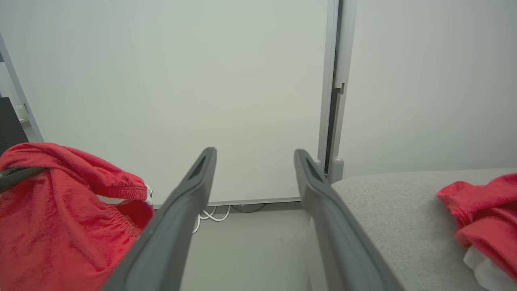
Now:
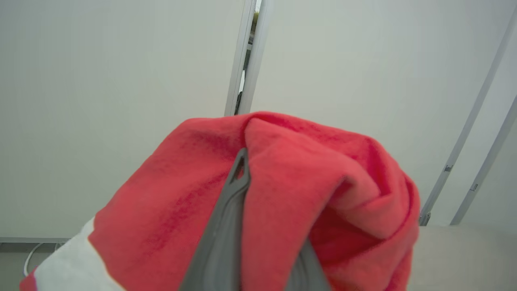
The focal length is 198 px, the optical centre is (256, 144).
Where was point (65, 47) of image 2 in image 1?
[189, 41]
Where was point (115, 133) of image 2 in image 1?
[235, 108]
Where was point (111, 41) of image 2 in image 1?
[222, 26]
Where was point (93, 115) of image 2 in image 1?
[217, 96]
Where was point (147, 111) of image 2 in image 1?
[257, 83]
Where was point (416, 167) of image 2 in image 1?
out of view
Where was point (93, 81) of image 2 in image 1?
[213, 66]
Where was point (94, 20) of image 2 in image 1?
[206, 10]
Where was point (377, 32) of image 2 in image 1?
out of view
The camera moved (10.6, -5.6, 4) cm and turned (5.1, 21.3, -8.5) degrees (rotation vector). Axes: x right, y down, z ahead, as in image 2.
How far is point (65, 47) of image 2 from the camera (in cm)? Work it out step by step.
Same point in image 1: (189, 41)
Lens distortion: too large to triangulate
Depth by eye ≈ 44.1 cm
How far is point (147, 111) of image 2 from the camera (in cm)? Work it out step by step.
Same point in image 1: (257, 83)
Lens distortion: small
With the camera's turn undone = (257, 83) rotated by (-5.1, -21.3, 8.5) degrees = (190, 94)
Disparity in x = 190 − 147 = 43 px
Pixels from centre = 190 − 256 = -66 px
Depth = (focal length × move right − pixels from centre × move ahead) ÷ disparity = (198 × 10.6 − (-66) × 4) ÷ 43 = (2098.8 − (-264)) ÷ 43 = 2362.8 ÷ 43 = 54.9 cm
